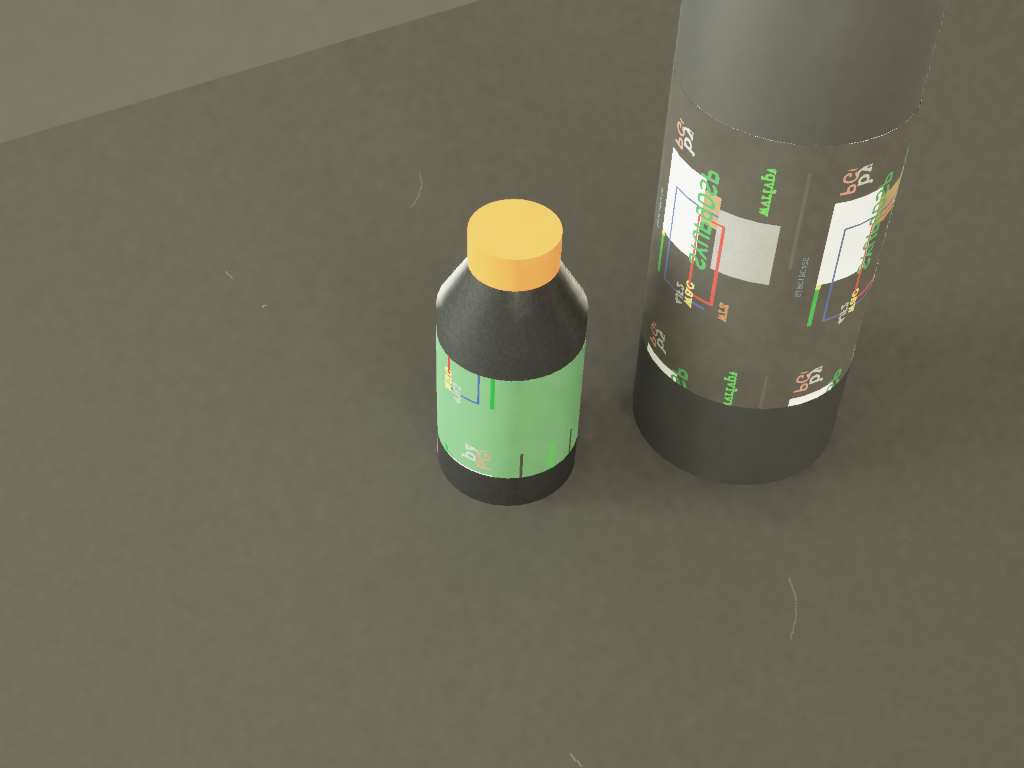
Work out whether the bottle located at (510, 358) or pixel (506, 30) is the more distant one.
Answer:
Pixel (506, 30) is farther.
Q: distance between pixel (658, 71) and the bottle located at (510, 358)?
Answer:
Around 11.6 inches.
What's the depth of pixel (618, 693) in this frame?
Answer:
It's roughly 18.5 inches from the lens.
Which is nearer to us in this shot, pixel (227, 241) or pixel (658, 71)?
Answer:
Pretty sure it's pixel (227, 241).
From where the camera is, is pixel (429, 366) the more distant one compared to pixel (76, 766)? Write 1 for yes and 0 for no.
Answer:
1
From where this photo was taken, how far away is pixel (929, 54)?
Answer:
Roughly 16.8 inches.
